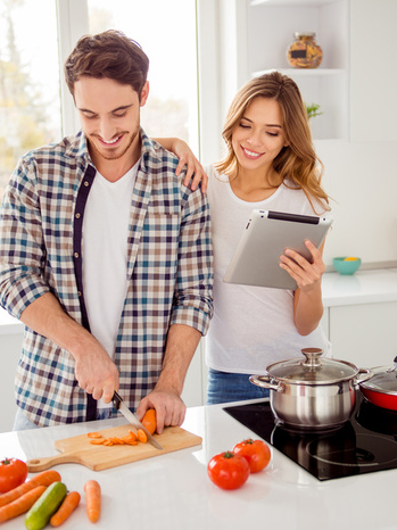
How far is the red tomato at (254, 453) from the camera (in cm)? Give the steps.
Edge pixels: (240, 441), (264, 469)
Physical size ≈ 6.6 cm
Size in pixels = √((264 - 240)² + (469 - 441)²) = 37 px
Focal length ≈ 770 px
Depth = focal length · physical size / size in pixels = 770 · 6.6 / 37 = 137.4 cm
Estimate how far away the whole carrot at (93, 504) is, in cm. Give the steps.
Edge pixels: (91, 479), (95, 523)
Physical size ≈ 7.1 cm
Size in pixels = √((95 - 91)² + (523 - 479)²) = 44 px
Depth = focal length · physical size / size in pixels = 770 · 7.1 / 44 = 124.2 cm
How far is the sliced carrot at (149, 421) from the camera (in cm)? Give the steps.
Edge pixels: (149, 409), (151, 434)
Physical size ≈ 5.3 cm
Size in pixels = √((151 - 149)² + (434 - 409)²) = 25 px
Depth = focal length · physical size / size in pixels = 770 · 5.3 / 25 = 163.2 cm
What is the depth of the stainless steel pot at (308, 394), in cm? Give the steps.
Edge pixels: (249, 379), (359, 380)
Physical size ≈ 21.8 cm
Size in pixels = √((359 - 249)² + (380 - 379)²) = 110 px
Depth = focal length · physical size / size in pixels = 770 · 21.8 / 110 = 152.6 cm
